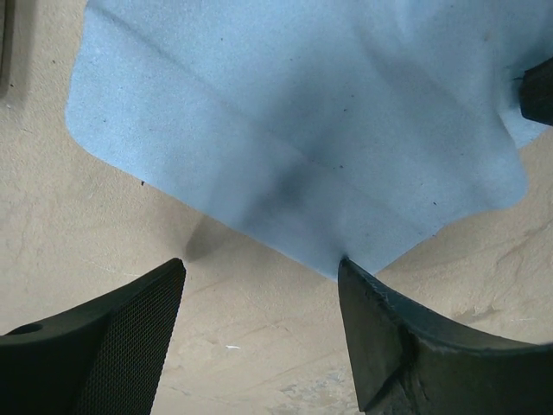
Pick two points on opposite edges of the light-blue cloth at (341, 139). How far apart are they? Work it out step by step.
Actual size ≈ 15.3 cm
Opposite edges: (74, 139), (531, 139)
Size in pixels = 531 - 74 = 457 px
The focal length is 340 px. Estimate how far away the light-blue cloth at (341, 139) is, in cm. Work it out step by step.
Depth = focal length × actual size / size in pixels = 340 × 15.3 / 457 = 11.4 cm
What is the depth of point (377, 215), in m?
0.131
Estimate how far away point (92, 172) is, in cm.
12.7
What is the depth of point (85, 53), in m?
0.099
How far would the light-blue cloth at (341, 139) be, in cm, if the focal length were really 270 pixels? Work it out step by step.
Depth = focal length × actual size / size in pixels = 270 × 15.3 / 457 = 9.0 cm
